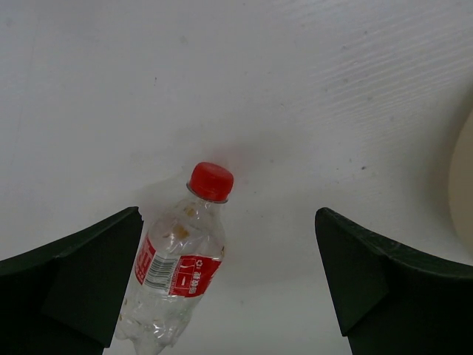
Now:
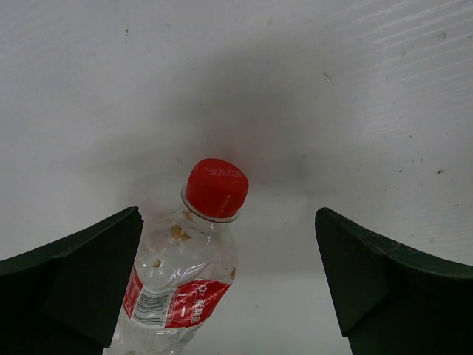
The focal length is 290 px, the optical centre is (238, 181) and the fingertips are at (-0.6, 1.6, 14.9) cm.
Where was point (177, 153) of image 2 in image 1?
[181, 162]
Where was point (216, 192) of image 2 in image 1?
[211, 179]
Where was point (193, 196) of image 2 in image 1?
[194, 184]
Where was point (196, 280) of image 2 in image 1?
[195, 255]
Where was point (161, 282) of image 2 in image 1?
[169, 249]
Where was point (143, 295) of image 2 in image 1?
[154, 260]
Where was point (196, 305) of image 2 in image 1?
[194, 276]
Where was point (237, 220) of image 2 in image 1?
[226, 206]
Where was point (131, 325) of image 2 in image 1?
[142, 292]
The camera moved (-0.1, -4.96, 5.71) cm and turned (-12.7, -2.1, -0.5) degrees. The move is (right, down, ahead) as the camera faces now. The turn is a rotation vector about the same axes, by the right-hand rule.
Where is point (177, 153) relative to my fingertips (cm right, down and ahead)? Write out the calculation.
Match in image 1: (181, 162)
Lens distortion: small
Corrected for the turn = (181, 162) rotated by (12.7, 2.1, 0.5) degrees = (190, 95)
Parallax in y = 95 - 153 = -58 px
Pixels from centre = 95 - 181 = -86 px
Depth = (focal length × move down - pixels from centre × move ahead) / parallax = (290 × (-4.96) - (-86) × 5.71) / (-58) = (-1438.4 - (-491.06)) / (-58) = -947.34 / (-58) = 16.3 cm
Right of the camera = (x - centre x) × depth / focal length = (177 - 238) × 16.3 / 290 = -3.4 cm
Down from the camera = (y - centre y) × depth / focal length = (153 - 181) × 16.3 / 290 = -1.6 cm
Offset = (right, down, depth) - fingertips = (-3.4, -1.6, 16.3) - (-0.6, 1.6, 14.9) = (-2.8, -3.2, 1.4) cm
If I closed now, would that point be between the fingertips? no
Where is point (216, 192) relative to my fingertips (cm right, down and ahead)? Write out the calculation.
Match in image 1: (211, 179)
Lens distortion: small
Corrected for the turn = (211, 179) rotated by (12.7, 2.1, 0.5) degrees = (221, 113)
Parallax in y = 113 - 192 = -79 px
Pixels from centre = 113 - 181 = -68 px
Depth = (focal length × move down - pixels from centre × move ahead) / parallax = (290 × (-4.96) - (-68) × 5.71) / (-79) = (-1438.4 - (-388.28)) / (-79) = -1050.12 / (-79) = 13.3 cm
Right of the camera = (x - centre x) × depth / focal length = (216 - 238) × 13.3 / 290 = -1.0 cm
Down from the camera = (y - centre y) × depth / focal length = (192 - 181) × 13.3 / 290 = 0.5 cm
Offset = (right, down, depth) - fingertips = (-1.0, 0.5, 13.3) - (-0.6, 1.6, 14.9) = (-0.4, -1.1, -1.6) cm
If I closed now, would that point be between the fingertips? no
